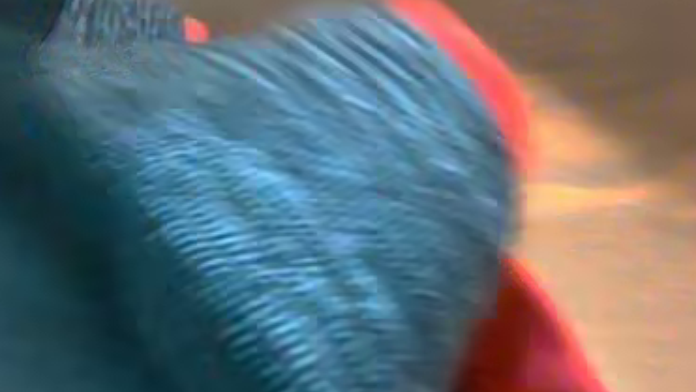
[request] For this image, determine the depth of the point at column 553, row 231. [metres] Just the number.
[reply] 0.240
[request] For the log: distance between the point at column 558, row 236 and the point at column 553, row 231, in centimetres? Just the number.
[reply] 0.3
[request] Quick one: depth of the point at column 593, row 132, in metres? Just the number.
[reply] 0.240
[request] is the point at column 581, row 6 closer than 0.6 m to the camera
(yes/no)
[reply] Yes
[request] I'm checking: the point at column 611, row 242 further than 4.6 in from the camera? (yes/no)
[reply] Yes
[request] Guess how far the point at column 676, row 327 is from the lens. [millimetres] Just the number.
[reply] 220
